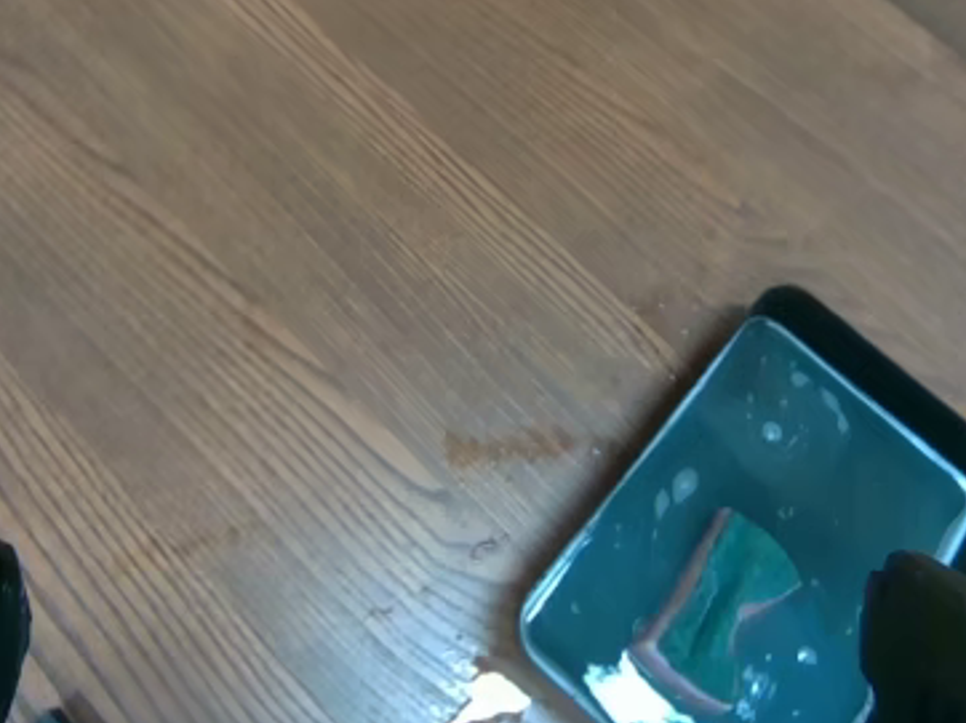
side-to-side offset of the sponge seen at (713, 601) from fingertips
A. left by 14.1 cm B. right by 14.1 cm
B. right by 14.1 cm
Along the approach axis, how far is the sponge seen at (713, 601) ahead of the jaws?
A. 18.7 cm B. 26.9 cm C. 9.1 cm D. 13.0 cm
B. 26.9 cm
